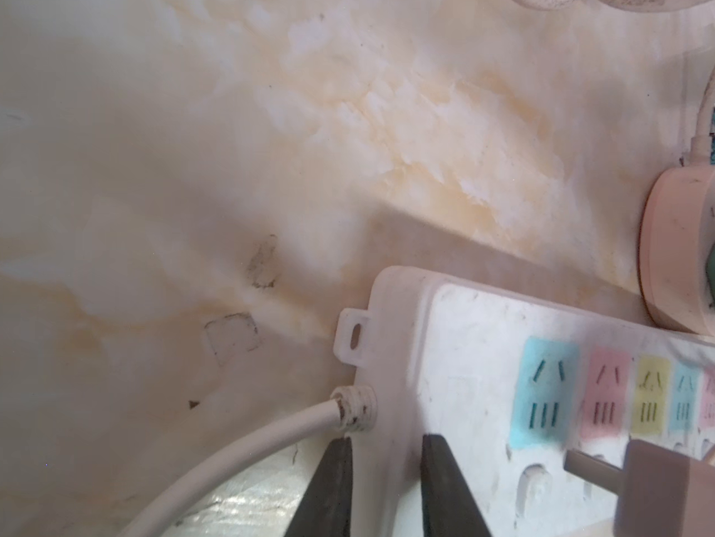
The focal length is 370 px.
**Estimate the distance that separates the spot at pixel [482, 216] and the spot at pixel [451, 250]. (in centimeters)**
approximately 2.1 centimeters

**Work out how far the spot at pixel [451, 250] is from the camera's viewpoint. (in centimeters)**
approximately 14.0 centimeters

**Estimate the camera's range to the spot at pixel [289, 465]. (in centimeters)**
approximately 11.5 centimeters

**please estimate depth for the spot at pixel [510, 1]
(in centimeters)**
approximately 14.7 centimeters

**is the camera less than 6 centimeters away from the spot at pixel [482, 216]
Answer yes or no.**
no

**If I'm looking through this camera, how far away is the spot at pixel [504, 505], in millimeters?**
approximately 118 millimeters

